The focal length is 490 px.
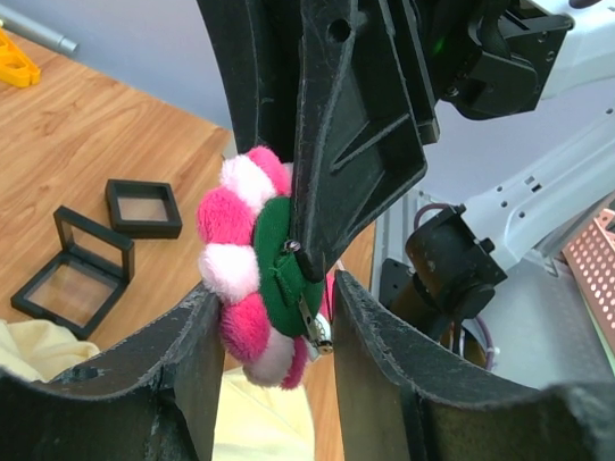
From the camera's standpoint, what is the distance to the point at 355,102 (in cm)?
18.0

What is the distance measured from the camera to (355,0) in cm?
15.8

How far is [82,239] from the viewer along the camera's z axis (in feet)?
1.520

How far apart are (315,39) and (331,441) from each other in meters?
0.357

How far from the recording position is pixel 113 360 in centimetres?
8.0

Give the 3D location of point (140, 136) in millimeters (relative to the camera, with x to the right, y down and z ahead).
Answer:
(-216, -121, 622)

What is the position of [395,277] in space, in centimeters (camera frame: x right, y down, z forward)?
(10.7, 5.8, 61.1)

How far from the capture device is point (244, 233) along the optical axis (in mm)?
128

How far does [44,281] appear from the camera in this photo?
41.6cm

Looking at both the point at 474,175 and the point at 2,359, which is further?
the point at 474,175

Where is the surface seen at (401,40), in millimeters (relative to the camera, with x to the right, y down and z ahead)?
(36, -73, 189)

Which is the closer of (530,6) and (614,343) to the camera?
(530,6)

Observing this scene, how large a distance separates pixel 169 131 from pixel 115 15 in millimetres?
214

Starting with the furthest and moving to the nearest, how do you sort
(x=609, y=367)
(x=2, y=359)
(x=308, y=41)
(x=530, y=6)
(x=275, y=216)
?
1. (x=609, y=367)
2. (x=530, y=6)
3. (x=2, y=359)
4. (x=308, y=41)
5. (x=275, y=216)

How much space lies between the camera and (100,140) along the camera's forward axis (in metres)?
0.587

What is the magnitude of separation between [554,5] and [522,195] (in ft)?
0.603

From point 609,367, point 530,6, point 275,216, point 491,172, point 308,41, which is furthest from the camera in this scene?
point 491,172

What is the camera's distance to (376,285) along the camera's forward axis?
0.595 metres

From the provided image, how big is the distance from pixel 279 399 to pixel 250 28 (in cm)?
28.0

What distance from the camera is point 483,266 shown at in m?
0.449

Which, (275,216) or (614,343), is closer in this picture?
(275,216)

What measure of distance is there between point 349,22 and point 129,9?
66.1cm

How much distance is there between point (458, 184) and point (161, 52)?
1.662 feet
